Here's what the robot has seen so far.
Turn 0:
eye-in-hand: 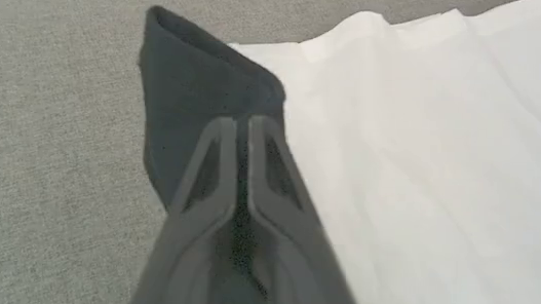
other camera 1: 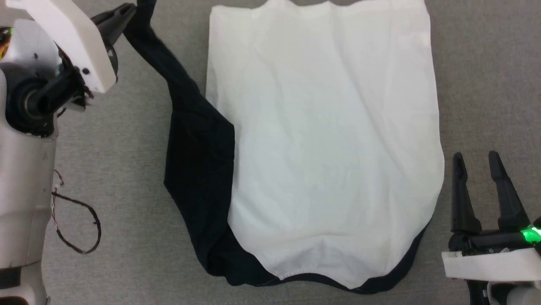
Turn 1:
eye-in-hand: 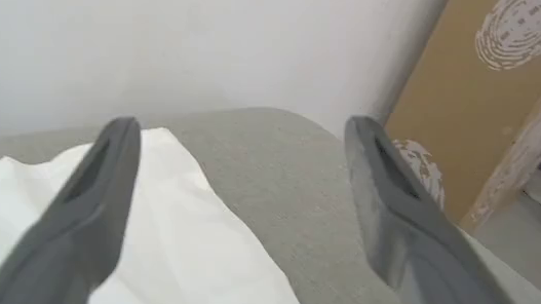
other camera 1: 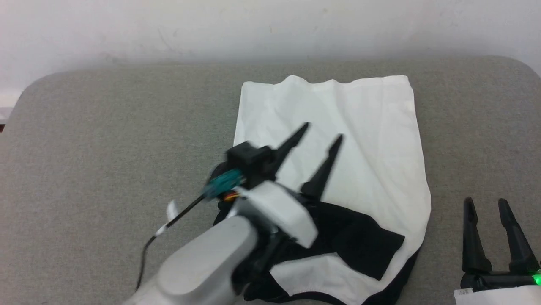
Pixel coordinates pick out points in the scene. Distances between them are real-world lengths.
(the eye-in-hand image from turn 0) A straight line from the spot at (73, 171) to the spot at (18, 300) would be 66 mm long.
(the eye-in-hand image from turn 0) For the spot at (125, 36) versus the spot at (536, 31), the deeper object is the spot at (536, 31).
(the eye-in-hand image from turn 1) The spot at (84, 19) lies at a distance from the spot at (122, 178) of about 533 mm.
